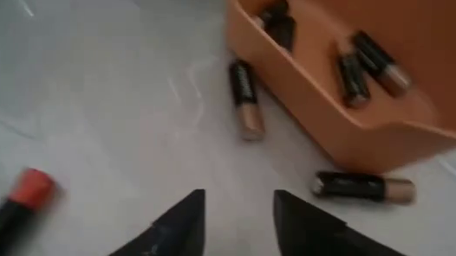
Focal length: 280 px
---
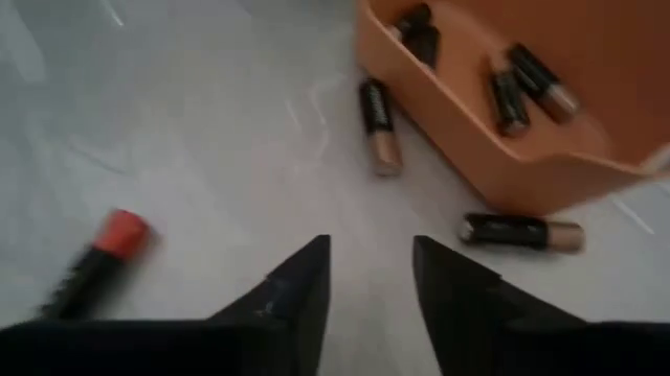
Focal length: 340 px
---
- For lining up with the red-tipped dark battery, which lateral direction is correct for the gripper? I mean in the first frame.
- Left.
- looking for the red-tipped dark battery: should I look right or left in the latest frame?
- Left.
